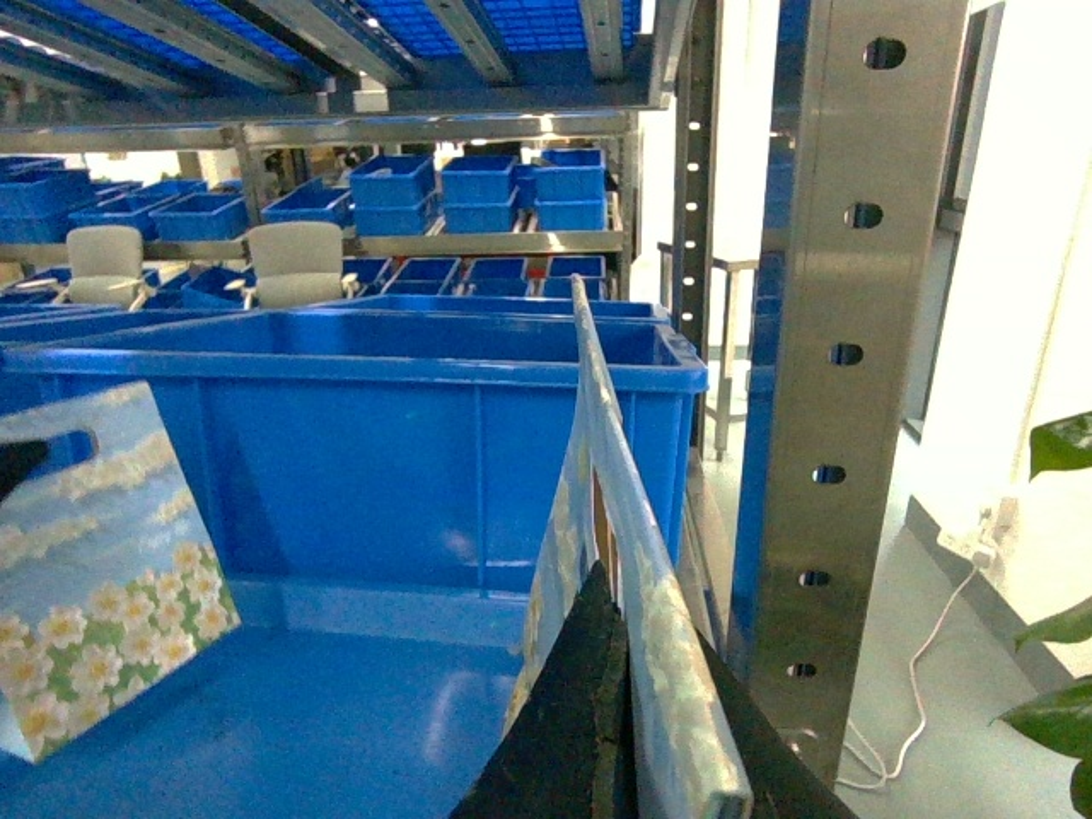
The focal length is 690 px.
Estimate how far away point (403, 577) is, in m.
0.475
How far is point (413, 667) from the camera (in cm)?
43.2
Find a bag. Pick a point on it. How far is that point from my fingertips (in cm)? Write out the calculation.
Where the fingertips would meet: pixel (621, 577), depth: about 10.1 cm
Bag: pixel (103, 582), depth: about 35.2 cm
Ahead = object depth - fingertip depth = 35.2 - 10.1 = 25.1 cm
Right of the fingertips: about -24.4 cm
Down from the fingertips: about 6.0 cm
Total distance = sqrt(ahead^2 + right^2 + down^2) = sqrt(25.1^2 + (-24.4)^2 + 6.0^2) = 35.5 cm
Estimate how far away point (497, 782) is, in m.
0.062
